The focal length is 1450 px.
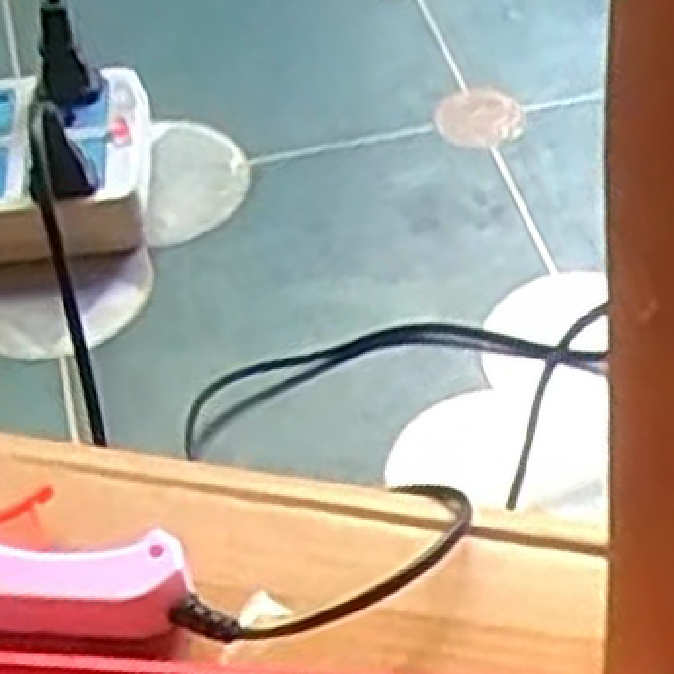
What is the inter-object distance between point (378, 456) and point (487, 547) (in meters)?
0.100

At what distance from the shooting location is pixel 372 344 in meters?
0.564

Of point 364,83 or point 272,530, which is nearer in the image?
point 272,530

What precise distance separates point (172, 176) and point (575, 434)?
216mm

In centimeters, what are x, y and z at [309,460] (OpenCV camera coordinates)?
(-1.0, 4.5, 53.3)

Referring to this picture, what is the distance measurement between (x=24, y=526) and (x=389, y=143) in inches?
11.06

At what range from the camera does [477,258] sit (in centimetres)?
60.4

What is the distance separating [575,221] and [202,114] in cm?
17.7

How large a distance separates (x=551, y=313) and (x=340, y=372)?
0.088 m

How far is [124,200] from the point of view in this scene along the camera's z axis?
23.70 inches

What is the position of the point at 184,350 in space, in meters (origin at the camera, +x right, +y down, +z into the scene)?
(-0.059, 0.006, 0.568)

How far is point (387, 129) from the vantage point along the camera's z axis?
0.658m

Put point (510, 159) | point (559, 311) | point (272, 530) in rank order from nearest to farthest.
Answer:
point (272, 530), point (559, 311), point (510, 159)

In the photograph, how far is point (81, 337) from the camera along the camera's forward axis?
0.580 metres

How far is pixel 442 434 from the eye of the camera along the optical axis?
535 mm

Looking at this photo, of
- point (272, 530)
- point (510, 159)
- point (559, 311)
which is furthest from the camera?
point (510, 159)

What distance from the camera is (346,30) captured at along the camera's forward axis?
708 millimetres

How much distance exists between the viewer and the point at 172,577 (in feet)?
1.363

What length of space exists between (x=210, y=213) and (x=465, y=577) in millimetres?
246

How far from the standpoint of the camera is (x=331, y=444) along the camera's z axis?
1.765 ft

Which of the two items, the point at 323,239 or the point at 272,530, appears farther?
the point at 323,239

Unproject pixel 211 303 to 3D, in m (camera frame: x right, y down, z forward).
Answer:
(-0.050, -0.013, 0.588)
